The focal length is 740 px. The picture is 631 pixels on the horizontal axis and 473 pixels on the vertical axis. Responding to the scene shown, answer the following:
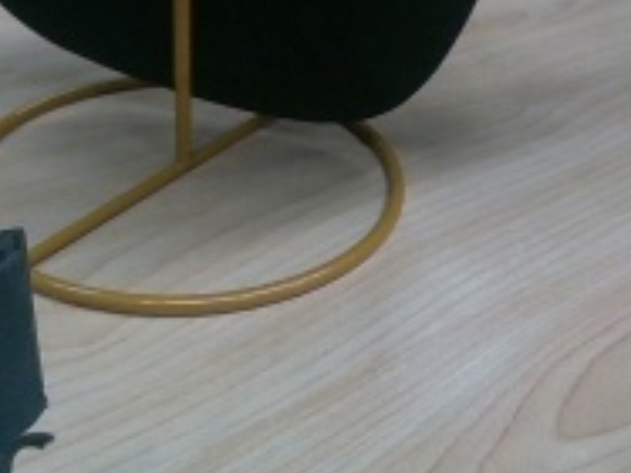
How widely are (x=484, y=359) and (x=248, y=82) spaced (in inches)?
4.79

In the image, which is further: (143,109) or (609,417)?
(143,109)

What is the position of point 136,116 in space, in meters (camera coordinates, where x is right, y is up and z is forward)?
(-0.075, 0.050, 0.306)

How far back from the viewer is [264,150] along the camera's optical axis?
0.290 metres

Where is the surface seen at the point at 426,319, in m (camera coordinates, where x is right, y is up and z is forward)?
(0.033, -0.024, 0.216)

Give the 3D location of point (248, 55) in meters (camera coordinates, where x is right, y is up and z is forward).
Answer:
(-0.022, 0.060, 0.243)

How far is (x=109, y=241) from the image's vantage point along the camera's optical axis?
234 millimetres

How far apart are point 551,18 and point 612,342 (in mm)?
291

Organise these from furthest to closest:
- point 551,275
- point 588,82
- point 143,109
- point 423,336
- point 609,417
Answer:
point 588,82 → point 143,109 → point 551,275 → point 423,336 → point 609,417

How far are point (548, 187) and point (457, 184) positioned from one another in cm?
3.5

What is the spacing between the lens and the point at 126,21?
245 mm

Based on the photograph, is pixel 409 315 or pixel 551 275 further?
pixel 551 275

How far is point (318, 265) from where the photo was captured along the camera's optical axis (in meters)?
0.229

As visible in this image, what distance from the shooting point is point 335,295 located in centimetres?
22.1

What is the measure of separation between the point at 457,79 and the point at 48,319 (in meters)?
0.235

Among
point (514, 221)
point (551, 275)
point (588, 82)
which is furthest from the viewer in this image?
point (588, 82)

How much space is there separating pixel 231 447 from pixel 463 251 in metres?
0.109

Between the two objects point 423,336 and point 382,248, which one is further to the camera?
point 382,248

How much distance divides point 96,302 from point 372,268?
0.280ft

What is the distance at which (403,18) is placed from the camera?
0.229 metres

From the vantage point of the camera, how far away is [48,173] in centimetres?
26.6

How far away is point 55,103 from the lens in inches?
12.05

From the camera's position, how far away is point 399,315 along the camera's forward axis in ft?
0.711
